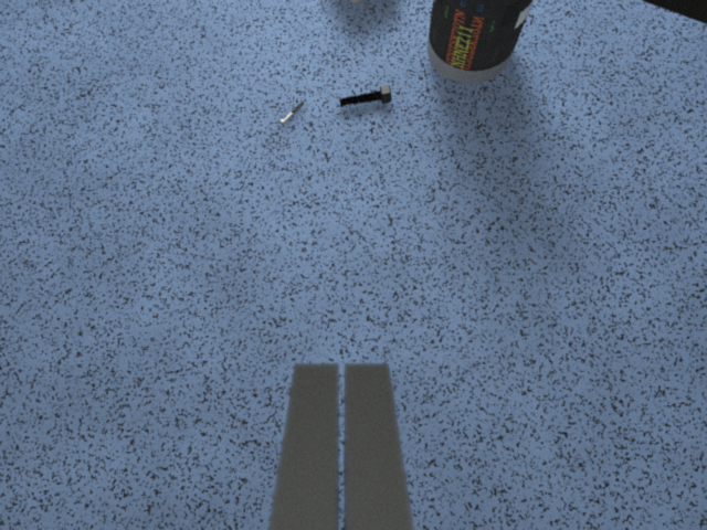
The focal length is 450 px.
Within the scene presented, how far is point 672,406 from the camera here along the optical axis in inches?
11.31

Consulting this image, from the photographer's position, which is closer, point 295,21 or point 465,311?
point 465,311

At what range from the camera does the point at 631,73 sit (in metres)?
0.354

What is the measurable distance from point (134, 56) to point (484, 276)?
0.346 m

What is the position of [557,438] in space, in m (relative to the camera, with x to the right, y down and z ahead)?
(0.130, 0.111, 0.286)

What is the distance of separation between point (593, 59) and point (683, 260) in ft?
0.568

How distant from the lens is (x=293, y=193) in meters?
0.342

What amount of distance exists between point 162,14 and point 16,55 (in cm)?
13.3

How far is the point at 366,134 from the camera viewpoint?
35.3cm

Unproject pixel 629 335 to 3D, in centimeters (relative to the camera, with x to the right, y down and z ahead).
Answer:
(18.5, 4.7, 30.1)

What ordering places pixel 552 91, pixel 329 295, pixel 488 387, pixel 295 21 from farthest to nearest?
pixel 295 21 → pixel 552 91 → pixel 329 295 → pixel 488 387

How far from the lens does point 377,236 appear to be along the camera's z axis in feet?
1.080

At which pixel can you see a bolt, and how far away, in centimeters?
(368, 97), 35.2 centimeters

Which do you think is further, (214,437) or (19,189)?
(19,189)

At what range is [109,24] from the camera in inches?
15.61

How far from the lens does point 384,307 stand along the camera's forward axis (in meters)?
0.315

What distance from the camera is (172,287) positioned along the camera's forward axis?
328mm

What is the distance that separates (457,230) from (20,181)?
0.348 meters
